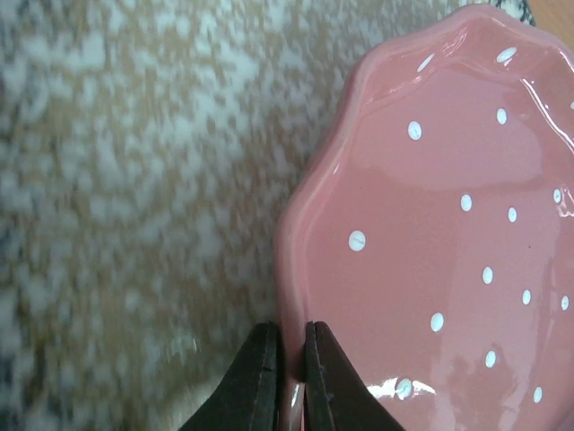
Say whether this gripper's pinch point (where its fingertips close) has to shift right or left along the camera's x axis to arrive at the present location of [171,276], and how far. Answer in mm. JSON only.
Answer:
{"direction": "left", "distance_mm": 29}

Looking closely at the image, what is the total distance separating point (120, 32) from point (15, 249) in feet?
0.174

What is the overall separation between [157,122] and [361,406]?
0.075 m

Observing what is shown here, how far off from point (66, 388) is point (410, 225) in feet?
0.352

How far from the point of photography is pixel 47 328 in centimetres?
6.9

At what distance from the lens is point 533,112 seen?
15.7 cm

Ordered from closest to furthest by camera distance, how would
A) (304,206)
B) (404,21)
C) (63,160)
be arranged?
(63,160) < (304,206) < (404,21)

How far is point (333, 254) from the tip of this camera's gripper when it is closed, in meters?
0.029

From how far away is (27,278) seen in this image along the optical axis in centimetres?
6.7

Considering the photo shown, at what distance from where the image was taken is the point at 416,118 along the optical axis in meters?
0.127

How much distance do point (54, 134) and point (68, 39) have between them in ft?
0.068

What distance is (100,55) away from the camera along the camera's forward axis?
7.8 cm

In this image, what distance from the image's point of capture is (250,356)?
7.2 cm

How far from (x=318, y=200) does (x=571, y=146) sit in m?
0.145

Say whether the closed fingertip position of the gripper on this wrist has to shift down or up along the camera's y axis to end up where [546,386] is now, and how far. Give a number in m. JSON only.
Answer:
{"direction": "down", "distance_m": 0.040}

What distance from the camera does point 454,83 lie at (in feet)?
0.444

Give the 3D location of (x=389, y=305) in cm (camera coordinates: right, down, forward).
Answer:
(3.5, 2.9, 11.5)

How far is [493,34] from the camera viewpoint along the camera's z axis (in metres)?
0.128

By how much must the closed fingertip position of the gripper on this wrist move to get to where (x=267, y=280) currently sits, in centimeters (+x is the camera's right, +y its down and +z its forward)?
(-0.6, -1.6, 0.8)

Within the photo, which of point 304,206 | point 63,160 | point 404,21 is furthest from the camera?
point 404,21

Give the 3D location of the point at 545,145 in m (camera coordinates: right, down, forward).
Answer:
(0.121, -0.033, 0.161)

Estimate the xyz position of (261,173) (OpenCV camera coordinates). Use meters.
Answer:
(-0.007, -0.012, 0.103)

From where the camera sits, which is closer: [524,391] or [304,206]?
[304,206]

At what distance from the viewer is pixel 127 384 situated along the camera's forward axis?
80 mm

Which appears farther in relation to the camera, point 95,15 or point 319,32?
point 319,32

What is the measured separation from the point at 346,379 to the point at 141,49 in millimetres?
86
